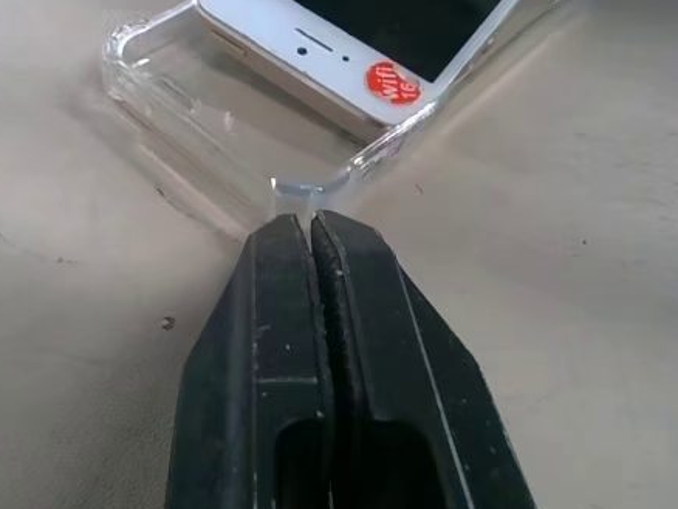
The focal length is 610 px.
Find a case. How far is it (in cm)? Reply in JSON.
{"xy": [231, 149], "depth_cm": 12.0}
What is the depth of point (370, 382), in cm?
5.9
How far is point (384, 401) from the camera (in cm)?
5.8
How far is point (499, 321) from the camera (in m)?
0.10
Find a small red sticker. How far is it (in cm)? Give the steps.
Location: (386, 79)
Edge pixels: (369, 68), (414, 101)
Apparent span = sqrt((414 - 369)**2 + (101 - 68)**2) = 56 px
Physical span ~ 1.1 cm
Distance from the camera = focal length * physical span / apparent span = 610 * 1.1 / 56 = 12.0 cm
